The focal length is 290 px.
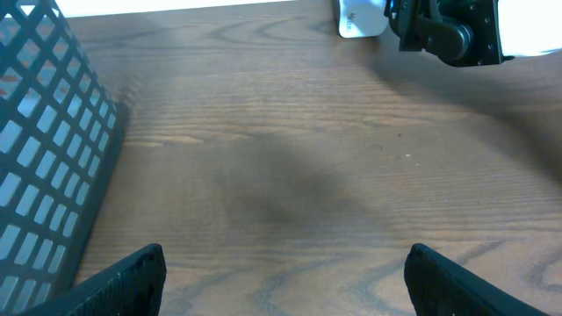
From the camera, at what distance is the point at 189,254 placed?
339 millimetres

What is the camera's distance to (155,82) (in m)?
0.484

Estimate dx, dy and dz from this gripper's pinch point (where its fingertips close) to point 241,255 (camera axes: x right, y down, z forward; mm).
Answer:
(-48, 82, 241)

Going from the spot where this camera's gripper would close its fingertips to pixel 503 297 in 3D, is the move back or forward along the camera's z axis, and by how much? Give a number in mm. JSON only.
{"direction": "back", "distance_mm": 35}

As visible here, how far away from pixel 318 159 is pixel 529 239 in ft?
0.888

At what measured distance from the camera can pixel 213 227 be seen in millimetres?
355

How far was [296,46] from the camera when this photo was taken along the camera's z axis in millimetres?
521

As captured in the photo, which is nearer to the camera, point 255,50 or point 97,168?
point 97,168

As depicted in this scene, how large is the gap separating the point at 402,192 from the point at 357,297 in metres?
0.143

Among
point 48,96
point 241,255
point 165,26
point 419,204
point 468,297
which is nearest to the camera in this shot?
point 468,297

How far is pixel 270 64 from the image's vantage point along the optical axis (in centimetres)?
49.8

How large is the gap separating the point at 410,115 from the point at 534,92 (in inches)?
8.29

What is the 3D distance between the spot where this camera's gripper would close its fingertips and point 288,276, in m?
0.250

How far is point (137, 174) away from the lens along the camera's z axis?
396 mm

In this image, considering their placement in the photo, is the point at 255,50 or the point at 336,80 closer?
the point at 336,80

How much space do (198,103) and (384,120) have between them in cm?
29.3

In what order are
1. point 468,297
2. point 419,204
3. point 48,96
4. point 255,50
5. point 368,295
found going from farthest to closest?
point 255,50 → point 419,204 → point 368,295 → point 48,96 → point 468,297

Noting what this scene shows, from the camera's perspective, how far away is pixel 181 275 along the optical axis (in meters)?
0.328

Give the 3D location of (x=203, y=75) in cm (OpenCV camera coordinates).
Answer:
(-13.8, -14.3, 48.9)

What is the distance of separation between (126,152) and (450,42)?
42.6 centimetres

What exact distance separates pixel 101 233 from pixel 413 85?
50.1 centimetres

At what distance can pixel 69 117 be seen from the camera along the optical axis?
0.294 m

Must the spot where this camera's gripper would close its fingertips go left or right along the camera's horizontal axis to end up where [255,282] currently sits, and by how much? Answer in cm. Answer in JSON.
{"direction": "left", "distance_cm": 3.0}

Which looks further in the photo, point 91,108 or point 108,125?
point 108,125

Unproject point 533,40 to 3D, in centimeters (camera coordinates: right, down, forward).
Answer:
(20.7, -9.7, 23.4)

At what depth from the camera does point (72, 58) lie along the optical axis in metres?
0.297

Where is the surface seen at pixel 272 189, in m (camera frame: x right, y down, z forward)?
(-0.014, 0.041, 0.379)
